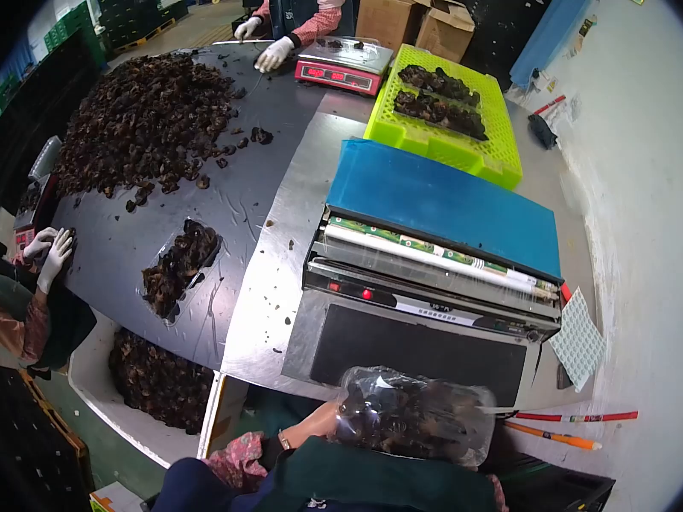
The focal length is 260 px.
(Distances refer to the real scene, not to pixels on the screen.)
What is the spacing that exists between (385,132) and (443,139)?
12.6cm

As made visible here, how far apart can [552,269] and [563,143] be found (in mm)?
919

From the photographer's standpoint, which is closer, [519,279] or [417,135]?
[519,279]

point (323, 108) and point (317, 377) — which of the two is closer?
point (317, 377)

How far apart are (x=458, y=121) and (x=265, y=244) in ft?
1.651

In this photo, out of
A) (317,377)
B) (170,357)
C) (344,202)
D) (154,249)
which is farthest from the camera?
(170,357)

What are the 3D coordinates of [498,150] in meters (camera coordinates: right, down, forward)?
(0.364, -0.250, 0.500)

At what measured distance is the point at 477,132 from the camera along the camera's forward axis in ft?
1.570

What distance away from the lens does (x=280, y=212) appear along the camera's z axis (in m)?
0.591

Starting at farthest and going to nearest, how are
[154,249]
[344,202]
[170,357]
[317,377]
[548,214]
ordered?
[170,357], [154,249], [548,214], [344,202], [317,377]

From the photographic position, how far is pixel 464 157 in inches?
20.17

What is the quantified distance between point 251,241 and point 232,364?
0.878 ft

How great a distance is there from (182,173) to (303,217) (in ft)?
1.255

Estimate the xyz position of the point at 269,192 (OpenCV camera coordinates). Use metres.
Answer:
(-0.176, -0.154, 0.609)

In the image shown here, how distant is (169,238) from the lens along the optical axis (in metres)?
0.527

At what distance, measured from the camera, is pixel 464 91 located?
20.63 inches

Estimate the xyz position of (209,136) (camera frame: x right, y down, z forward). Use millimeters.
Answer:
(-397, -352, 653)

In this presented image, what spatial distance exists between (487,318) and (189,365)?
944mm

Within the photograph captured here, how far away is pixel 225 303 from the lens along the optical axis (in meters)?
0.500

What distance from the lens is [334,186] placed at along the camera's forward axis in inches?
16.87

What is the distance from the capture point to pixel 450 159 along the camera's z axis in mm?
524

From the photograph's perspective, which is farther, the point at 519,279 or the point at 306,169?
the point at 306,169

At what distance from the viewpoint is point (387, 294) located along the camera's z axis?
1.359 ft
